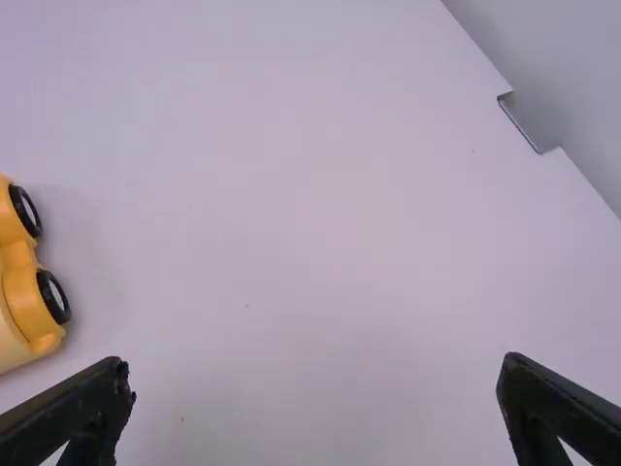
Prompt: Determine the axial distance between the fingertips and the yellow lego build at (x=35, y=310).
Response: Roughly 58 mm.

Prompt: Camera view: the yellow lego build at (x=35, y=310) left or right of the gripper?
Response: Looks like left.

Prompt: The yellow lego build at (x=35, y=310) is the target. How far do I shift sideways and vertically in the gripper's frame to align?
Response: Go 117 mm to the left and 23 mm down.

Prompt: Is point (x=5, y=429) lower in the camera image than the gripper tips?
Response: Yes.

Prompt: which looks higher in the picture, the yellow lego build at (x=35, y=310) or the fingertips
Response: The yellow lego build at (x=35, y=310) is higher in the picture.

